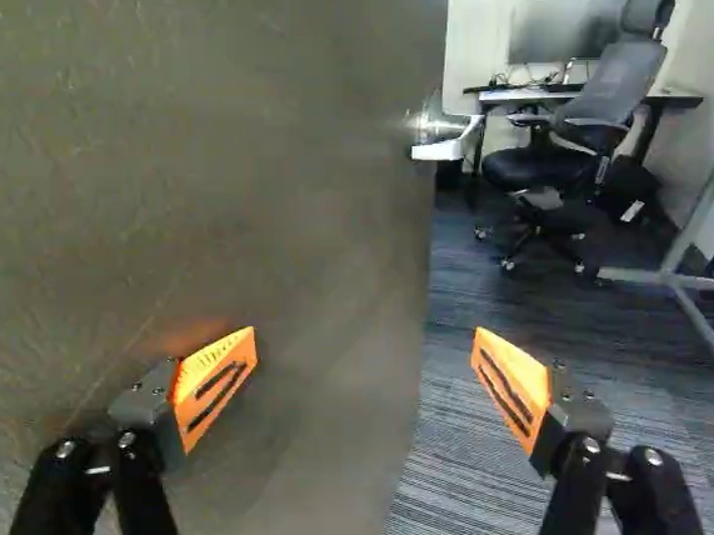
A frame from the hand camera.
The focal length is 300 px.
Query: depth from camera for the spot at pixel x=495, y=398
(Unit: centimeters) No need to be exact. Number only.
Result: 15
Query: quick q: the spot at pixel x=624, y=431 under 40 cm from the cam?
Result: no
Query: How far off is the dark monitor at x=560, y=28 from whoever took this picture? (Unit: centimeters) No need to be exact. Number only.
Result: 190
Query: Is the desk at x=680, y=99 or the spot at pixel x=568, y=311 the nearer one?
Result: spot at pixel x=568, y=311
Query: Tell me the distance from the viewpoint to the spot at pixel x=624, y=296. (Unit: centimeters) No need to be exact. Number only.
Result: 145
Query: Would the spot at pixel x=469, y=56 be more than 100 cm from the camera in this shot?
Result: yes
